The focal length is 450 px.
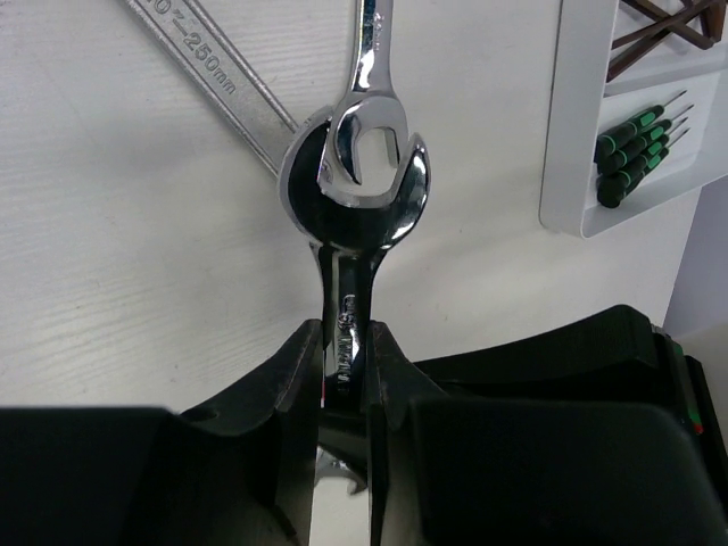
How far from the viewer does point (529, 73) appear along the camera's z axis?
0.293m

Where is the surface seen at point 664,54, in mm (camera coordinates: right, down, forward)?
(259, -192, 372)

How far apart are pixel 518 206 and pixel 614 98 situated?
12.5 cm

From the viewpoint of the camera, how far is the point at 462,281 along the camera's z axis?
33.1 cm

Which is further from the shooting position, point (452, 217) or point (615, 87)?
point (615, 87)

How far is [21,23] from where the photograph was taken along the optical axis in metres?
0.151

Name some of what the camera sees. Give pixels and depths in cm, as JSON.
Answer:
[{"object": "silver wrench", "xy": [364, 205], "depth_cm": 12.1}, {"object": "table", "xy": [115, 286], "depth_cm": 19.7}]

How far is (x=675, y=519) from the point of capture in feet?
0.094

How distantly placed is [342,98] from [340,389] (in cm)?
14.9

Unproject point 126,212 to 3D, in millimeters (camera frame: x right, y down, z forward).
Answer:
(-100, -29, 189)

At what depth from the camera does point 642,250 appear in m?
0.487

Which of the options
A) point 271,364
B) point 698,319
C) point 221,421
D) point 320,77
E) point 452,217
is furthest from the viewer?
point 698,319

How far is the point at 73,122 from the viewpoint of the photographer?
0.551 ft

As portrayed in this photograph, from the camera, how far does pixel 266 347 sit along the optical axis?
0.254 meters

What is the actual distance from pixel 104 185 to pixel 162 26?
2.62 inches

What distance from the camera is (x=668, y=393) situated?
12.7cm

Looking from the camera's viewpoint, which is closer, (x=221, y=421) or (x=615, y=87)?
(x=221, y=421)
